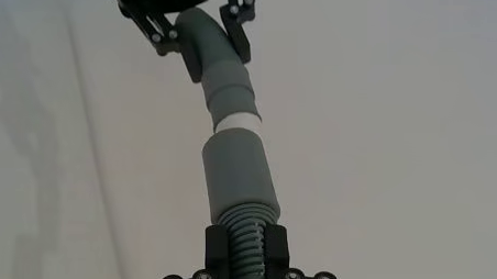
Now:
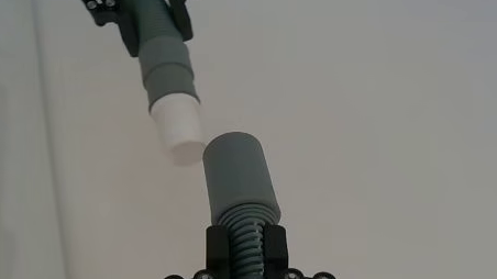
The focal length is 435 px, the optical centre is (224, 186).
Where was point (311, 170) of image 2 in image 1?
[353, 171]
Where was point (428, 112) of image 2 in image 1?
[467, 105]
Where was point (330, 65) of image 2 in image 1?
[364, 66]
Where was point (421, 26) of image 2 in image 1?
[453, 21]
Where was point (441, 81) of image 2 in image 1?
[478, 74]
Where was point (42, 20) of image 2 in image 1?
[79, 44]
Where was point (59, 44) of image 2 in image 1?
[98, 66]
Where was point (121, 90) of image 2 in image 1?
[160, 106]
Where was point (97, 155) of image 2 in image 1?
[142, 170]
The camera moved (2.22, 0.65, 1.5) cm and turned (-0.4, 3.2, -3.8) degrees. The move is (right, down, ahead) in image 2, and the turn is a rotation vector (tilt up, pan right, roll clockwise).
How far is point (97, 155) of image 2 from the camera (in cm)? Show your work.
In image 1: (142, 170)
Lens distortion: small
Corrected for the turn = (142, 170) rotated by (0.4, -3.2, 3.8) degrees = (118, 160)
Parallax in x = 118 - 97 = 21 px
Pixels from centre = 118 - 224 = -106 px
Depth = (focal length · move right - pixels from centre · move ahead) / parallax = (435 · 2.22 - (-106) · 1.5) / 21 = (965.7 - (-159)) / 21 = 1124.7 / 21 = 53.6 cm
